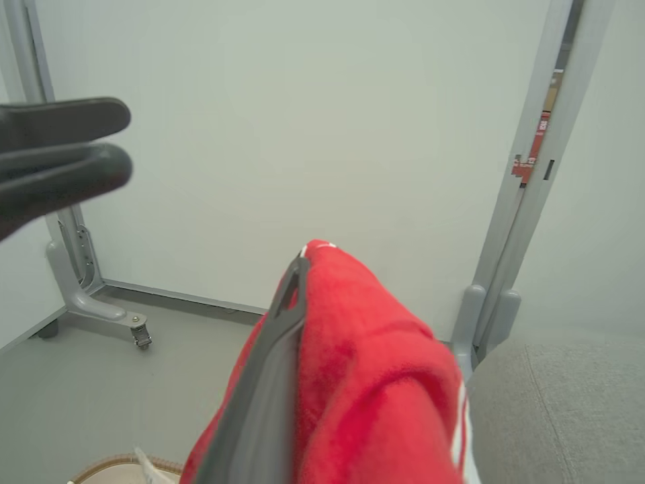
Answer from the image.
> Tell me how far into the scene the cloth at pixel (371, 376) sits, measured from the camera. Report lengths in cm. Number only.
6.1
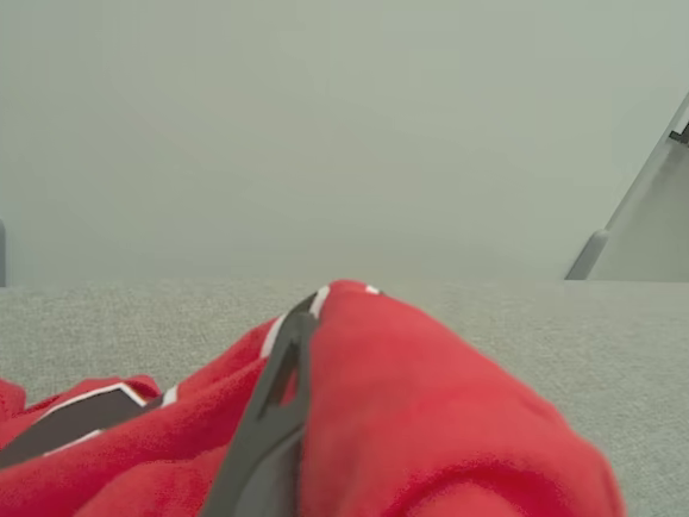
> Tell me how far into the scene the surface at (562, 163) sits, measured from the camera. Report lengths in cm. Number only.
86.2
